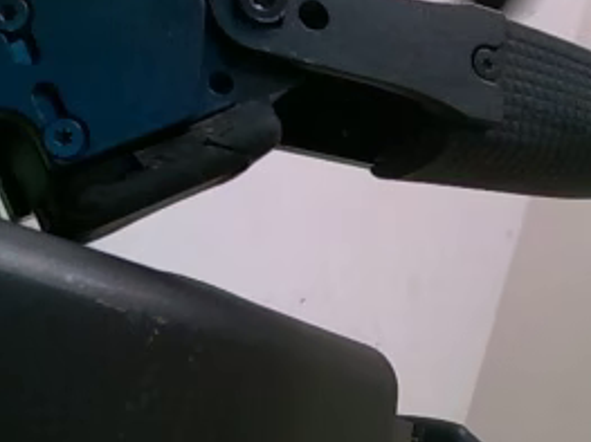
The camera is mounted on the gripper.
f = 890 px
1. Say how much deeper the spot at pixel (x=567, y=216) sits than the spot at pixel (x=542, y=88). (in cm) Digits only.
63.9
2. How far does the camera sit from the spot at pixel (x=205, y=3)? (in cm) Digits only.
8.8
3. distance from camera to the spot at pixel (x=421, y=16)? (in cm) Digits only.
9.4
4. quick q: the spot at pixel (x=21, y=360) farther from cam than the spot at pixel (x=306, y=12)?
no
5. How far from the spot at pixel (x=421, y=16) is the spot at pixel (x=567, y=216)? (in cm) Digits only.
68.0
6. Let me know the depth of the spot at pixel (x=264, y=12). (in cm) Digits only.
8.7
